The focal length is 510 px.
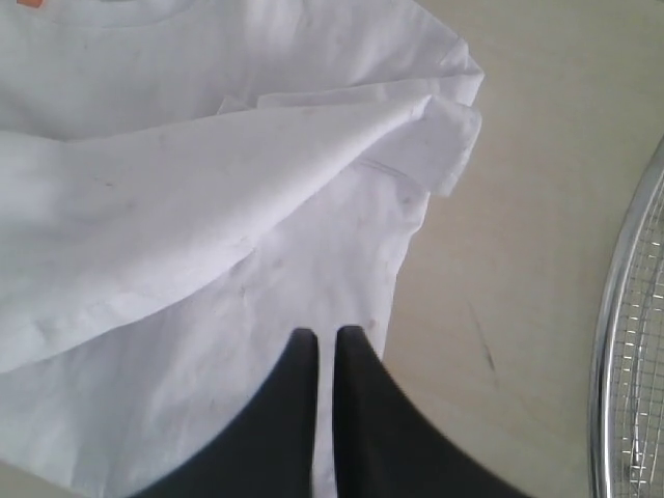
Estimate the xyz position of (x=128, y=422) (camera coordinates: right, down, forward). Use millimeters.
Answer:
(-106, 103, 272)

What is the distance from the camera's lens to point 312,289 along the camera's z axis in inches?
10.70

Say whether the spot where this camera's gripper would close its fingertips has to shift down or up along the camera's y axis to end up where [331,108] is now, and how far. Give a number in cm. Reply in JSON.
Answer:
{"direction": "up", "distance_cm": 9.5}

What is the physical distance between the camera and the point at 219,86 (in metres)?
0.287

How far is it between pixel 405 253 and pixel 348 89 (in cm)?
9.5

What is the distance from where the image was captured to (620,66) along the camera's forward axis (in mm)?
270

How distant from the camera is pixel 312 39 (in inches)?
11.24

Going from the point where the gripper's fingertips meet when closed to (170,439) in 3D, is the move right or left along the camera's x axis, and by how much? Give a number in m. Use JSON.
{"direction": "left", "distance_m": 0.083}

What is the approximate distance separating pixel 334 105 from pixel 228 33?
0.244 ft

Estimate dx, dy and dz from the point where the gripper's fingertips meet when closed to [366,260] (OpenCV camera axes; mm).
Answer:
(20, -14, 151)

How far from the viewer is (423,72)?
27.9cm

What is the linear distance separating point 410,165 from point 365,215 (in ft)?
0.118

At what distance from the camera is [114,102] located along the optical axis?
291 mm

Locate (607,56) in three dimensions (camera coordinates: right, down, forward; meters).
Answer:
(0.145, -0.089, 0.271)

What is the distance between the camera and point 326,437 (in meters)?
0.112

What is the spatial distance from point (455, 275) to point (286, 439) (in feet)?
0.680

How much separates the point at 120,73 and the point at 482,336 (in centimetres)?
24.5

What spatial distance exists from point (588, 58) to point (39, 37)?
0.306 meters

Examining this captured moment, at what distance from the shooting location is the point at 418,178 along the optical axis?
0.273 metres

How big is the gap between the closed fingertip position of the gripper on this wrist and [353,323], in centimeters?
15.0

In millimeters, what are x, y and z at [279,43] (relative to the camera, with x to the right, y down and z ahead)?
(-28, -103, 287)

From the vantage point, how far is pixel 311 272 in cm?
27.3
